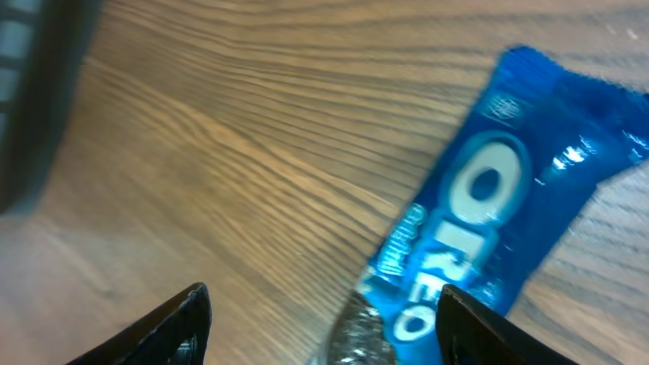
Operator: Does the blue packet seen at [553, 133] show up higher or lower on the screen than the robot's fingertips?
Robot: higher
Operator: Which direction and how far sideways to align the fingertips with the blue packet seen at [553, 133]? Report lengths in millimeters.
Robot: 89 millimeters to the right
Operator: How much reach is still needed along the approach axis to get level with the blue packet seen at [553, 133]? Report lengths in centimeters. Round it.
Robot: 5 centimeters
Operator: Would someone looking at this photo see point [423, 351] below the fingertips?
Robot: yes
